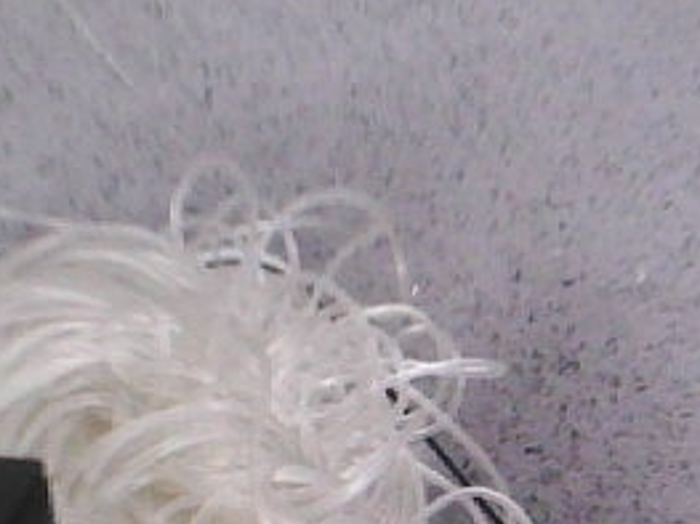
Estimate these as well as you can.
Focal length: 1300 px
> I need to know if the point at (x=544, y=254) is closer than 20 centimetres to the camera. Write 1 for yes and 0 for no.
0
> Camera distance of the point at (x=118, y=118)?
Roughly 35.9 centimetres from the viewpoint.
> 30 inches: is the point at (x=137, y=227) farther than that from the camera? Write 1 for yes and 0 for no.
0
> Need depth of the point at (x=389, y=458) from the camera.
The point at (x=389, y=458) sits about 28.3 centimetres away.
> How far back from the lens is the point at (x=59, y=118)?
I'd estimate 35.6 centimetres.
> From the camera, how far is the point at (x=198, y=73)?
I'd estimate 36.9 centimetres.
